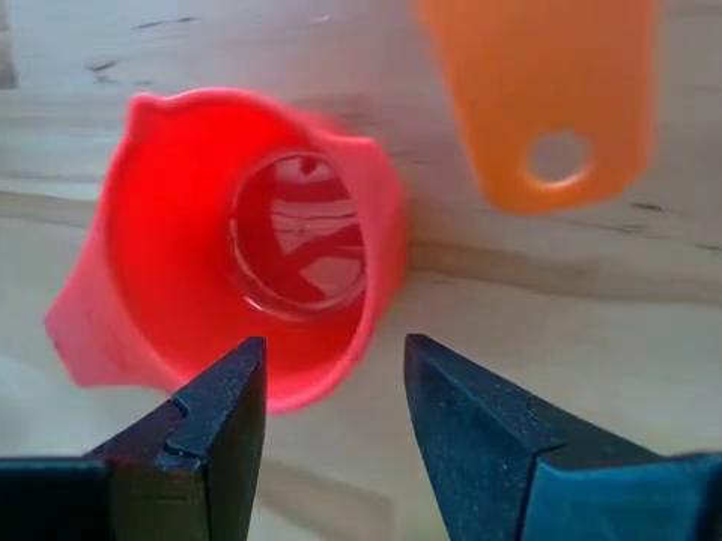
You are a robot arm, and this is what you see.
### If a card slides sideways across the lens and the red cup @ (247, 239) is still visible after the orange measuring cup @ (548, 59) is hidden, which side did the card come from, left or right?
right

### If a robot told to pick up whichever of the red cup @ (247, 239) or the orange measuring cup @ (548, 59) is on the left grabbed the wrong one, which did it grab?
the orange measuring cup

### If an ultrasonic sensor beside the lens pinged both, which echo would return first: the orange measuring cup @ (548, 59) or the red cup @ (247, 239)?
the orange measuring cup

